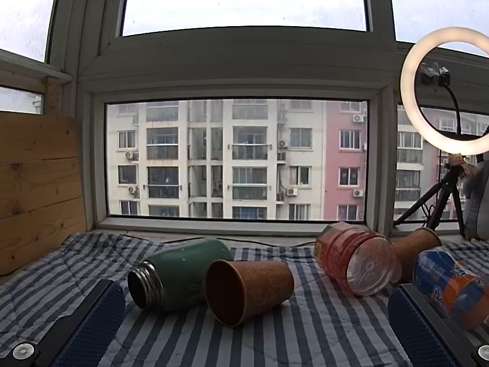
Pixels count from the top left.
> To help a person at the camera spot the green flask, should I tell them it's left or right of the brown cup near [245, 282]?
left
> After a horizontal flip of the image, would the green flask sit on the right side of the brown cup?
yes
